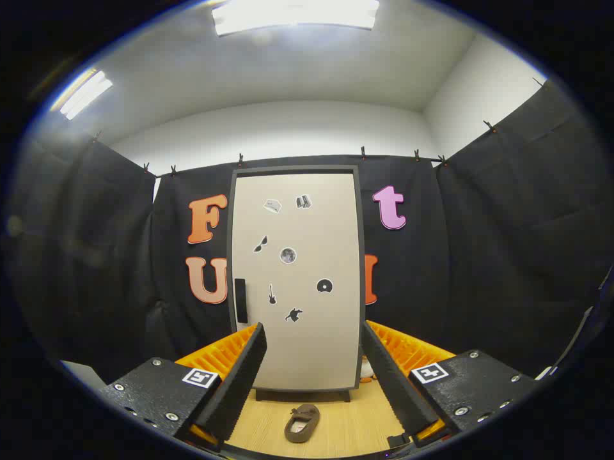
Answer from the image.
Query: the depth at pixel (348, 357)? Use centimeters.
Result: Approximately 47.4 centimeters.
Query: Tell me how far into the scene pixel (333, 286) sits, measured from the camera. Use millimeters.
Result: 517 millimeters from the camera.
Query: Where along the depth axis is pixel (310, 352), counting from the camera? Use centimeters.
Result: That's 48.1 centimeters.
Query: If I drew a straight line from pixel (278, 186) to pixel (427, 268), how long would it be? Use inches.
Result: approx 37.8 inches
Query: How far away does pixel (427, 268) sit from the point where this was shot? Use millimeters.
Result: Pixel (427, 268) sits about 1023 millimeters away.
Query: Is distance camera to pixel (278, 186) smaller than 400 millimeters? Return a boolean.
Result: false
